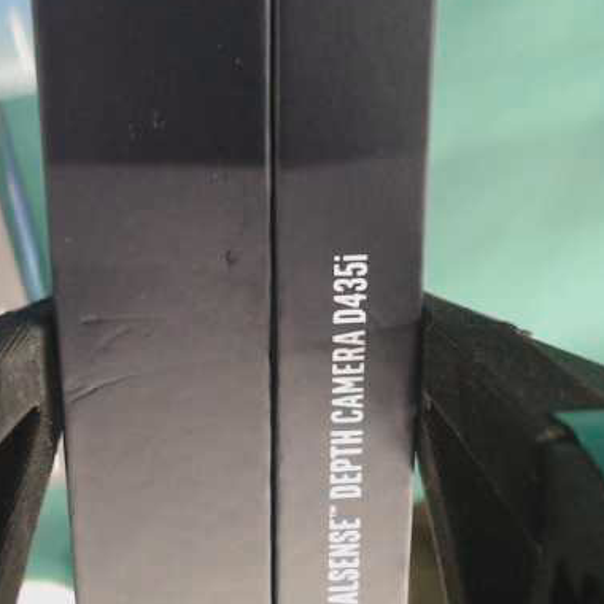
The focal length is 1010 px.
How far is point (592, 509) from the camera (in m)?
0.100
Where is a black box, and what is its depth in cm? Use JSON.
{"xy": [340, 326], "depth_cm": 15.0}
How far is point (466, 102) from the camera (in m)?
0.442
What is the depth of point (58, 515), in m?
0.511
